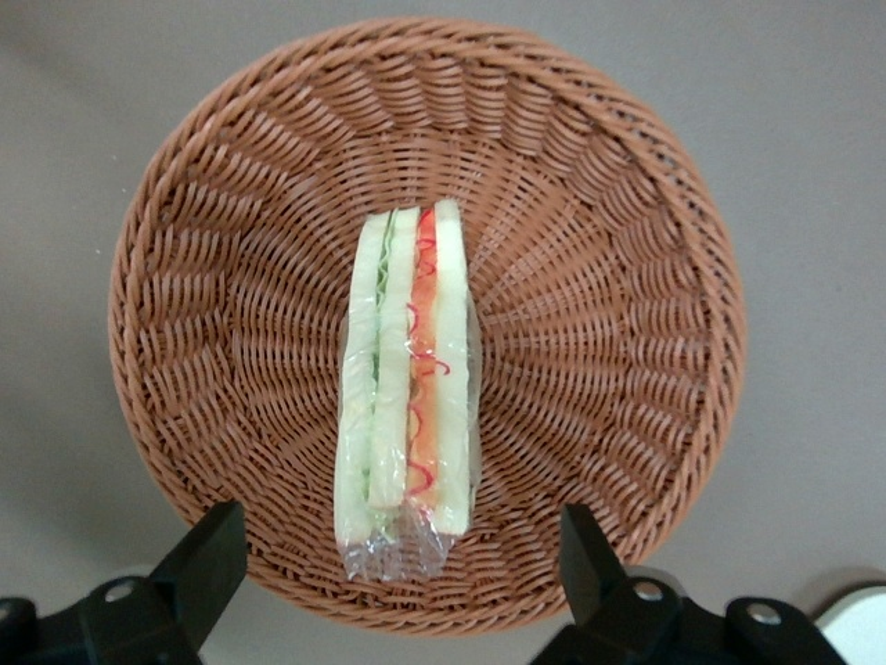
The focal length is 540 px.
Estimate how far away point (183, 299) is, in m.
0.271
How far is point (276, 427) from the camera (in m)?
0.304
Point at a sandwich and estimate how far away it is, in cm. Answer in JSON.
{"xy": [404, 376], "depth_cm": 20.4}
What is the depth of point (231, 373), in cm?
30.2
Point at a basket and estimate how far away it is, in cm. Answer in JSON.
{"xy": [595, 277], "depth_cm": 27.2}
